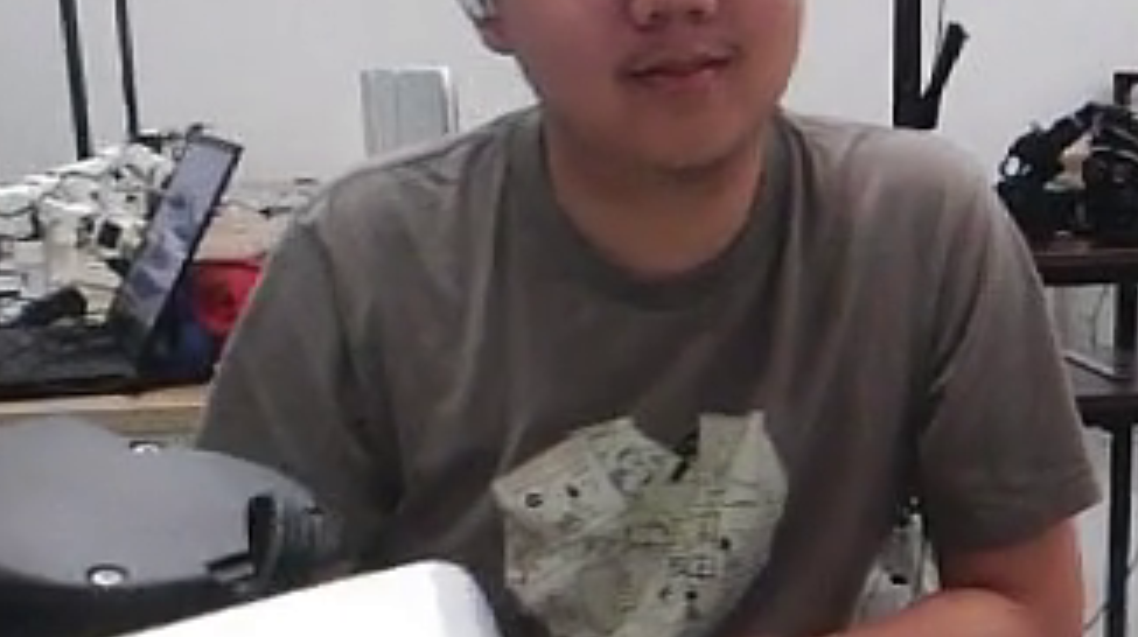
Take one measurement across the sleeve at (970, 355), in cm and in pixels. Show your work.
True size ≈ 15.5 cm
Edge pixels: (939, 240), (1021, 541)
Size in pixels = √((1021 − 939)² + (541 − 240)²) = 312 px
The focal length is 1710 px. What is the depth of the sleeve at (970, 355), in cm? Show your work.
Distance = focal length × true size ÷ size in pixels = 1710 × 15.5 ÷ 312 = 85.0 cm
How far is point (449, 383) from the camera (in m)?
0.784
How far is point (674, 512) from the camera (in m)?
0.810
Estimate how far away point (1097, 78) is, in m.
4.331
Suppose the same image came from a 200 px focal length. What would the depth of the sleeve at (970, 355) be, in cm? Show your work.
Distance = focal length × true size ÷ size in pixels = 200 × 15.5 ÷ 312 = 9.9 cm
